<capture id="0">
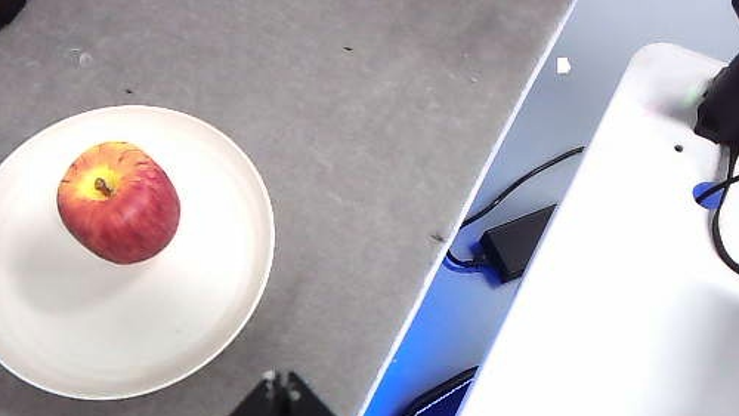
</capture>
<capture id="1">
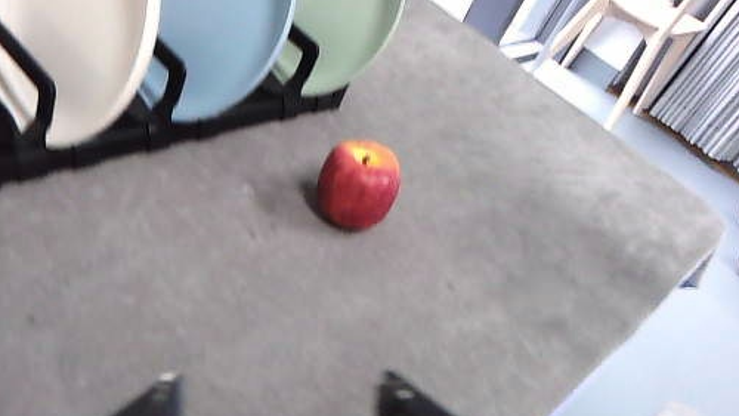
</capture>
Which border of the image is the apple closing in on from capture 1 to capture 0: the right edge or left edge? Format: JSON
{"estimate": "left edge"}

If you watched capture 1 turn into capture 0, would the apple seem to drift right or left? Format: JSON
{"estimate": "left"}

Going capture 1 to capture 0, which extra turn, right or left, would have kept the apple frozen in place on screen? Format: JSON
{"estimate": "left"}

